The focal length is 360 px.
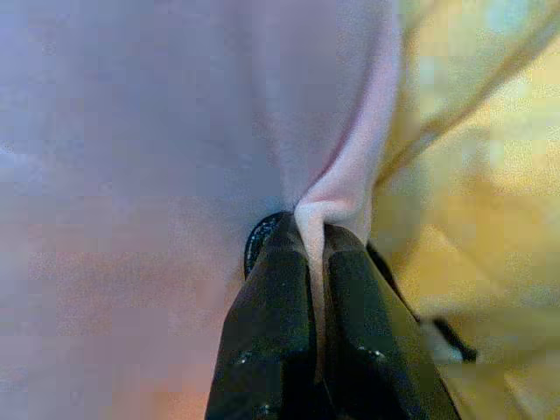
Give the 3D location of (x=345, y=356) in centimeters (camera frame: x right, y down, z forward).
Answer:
(1.1, 2.5, 6.2)

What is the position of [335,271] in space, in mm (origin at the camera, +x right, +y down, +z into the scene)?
(11, 13, 72)

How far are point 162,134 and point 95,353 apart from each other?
6.0 cm

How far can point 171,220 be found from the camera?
92 millimetres

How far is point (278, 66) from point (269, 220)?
0.131ft

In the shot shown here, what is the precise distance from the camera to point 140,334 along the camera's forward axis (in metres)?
0.096

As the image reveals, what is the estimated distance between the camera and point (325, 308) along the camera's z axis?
7.1 centimetres

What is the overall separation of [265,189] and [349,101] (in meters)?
0.032

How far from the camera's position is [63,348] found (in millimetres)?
90

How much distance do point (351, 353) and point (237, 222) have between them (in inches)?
1.97

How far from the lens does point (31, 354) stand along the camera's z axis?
0.286ft

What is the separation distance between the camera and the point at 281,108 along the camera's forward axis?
0.090m

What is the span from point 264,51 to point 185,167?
1.35 inches

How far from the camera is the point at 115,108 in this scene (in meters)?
0.079

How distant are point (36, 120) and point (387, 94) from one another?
0.082 m

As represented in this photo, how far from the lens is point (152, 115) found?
8.1 cm

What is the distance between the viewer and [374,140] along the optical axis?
0.094 meters

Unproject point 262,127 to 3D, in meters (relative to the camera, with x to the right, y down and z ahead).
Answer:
(-0.004, -0.021, 0.091)
